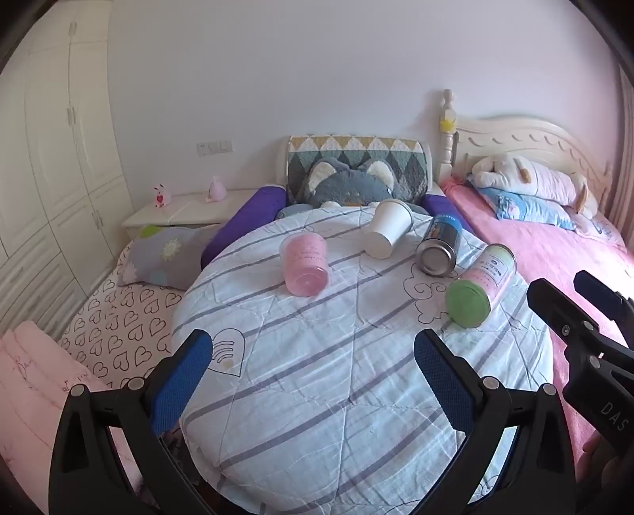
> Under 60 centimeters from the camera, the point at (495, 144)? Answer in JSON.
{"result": false}
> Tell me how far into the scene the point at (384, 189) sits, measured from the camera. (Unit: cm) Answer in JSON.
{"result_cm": 94.9}
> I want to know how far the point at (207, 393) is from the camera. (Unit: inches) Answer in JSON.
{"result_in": 8.0}
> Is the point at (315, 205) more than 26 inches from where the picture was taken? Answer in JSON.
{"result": true}
